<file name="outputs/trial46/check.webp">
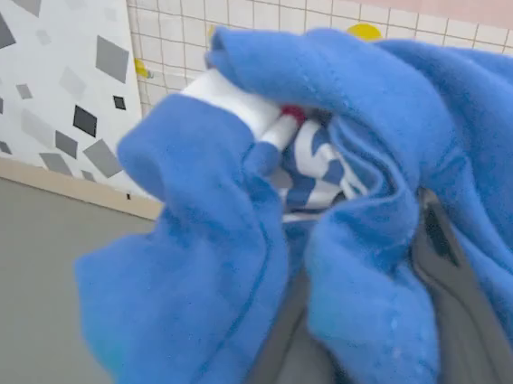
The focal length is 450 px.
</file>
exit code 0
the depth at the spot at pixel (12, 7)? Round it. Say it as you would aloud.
one hundred four centimetres
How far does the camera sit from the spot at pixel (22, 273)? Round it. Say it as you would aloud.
one hundred twelve centimetres
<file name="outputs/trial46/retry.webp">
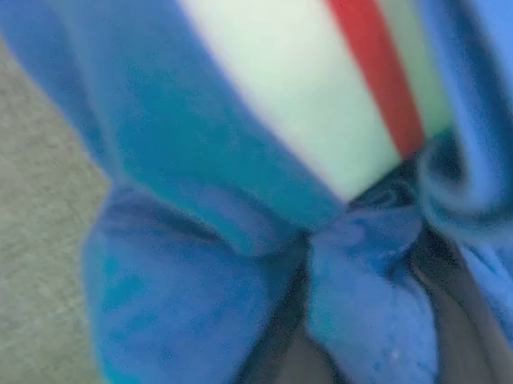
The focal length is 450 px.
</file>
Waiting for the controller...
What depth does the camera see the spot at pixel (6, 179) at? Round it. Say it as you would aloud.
ten centimetres
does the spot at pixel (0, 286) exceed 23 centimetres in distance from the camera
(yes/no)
no
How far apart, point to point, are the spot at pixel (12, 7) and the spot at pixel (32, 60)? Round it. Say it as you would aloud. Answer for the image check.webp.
eleven centimetres
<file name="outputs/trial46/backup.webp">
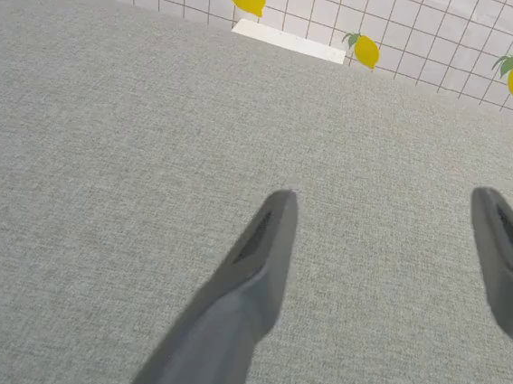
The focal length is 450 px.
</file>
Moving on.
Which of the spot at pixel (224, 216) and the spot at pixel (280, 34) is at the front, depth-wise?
the spot at pixel (224, 216)
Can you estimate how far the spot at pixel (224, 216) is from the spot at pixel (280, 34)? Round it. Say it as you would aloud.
seventy-two centimetres
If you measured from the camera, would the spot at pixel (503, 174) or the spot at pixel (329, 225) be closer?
the spot at pixel (329, 225)
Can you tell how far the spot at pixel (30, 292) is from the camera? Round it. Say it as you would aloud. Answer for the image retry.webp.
eleven centimetres
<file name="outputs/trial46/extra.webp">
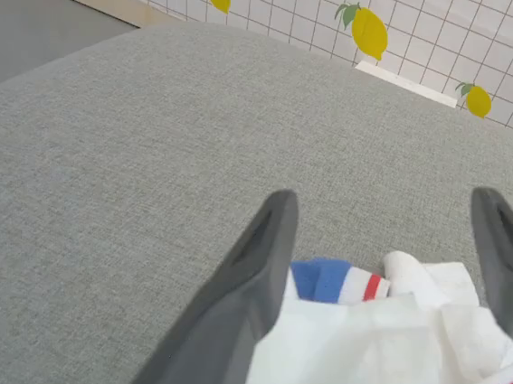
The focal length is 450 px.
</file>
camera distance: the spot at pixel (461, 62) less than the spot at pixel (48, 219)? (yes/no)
no
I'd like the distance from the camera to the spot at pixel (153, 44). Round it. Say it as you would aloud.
thirty-nine centimetres
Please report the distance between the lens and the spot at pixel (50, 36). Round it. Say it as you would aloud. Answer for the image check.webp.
one hundred three centimetres
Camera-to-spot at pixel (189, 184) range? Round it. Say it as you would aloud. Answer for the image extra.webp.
twenty-five centimetres
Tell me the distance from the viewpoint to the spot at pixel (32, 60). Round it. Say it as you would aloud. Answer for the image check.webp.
one hundred ten centimetres
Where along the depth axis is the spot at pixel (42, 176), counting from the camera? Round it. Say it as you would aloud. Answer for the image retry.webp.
ten centimetres
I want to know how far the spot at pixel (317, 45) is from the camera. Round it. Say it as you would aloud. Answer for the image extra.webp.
ninety-one centimetres
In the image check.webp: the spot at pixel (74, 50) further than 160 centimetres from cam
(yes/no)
no
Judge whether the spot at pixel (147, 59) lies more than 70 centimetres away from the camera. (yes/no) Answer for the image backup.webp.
no
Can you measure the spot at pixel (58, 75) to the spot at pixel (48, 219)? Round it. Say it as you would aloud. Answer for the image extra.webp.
fourteen centimetres
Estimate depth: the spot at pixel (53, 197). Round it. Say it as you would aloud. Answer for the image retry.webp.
ten centimetres
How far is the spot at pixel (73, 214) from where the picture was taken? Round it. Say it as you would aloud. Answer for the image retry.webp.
ten centimetres
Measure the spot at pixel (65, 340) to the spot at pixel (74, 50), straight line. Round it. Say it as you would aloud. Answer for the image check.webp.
fifty-nine centimetres
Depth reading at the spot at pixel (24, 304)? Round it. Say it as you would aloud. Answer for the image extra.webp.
nineteen centimetres
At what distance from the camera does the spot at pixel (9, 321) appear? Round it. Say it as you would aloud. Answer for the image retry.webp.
eleven centimetres
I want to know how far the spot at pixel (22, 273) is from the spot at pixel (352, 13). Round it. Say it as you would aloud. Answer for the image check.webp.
ninety-two centimetres
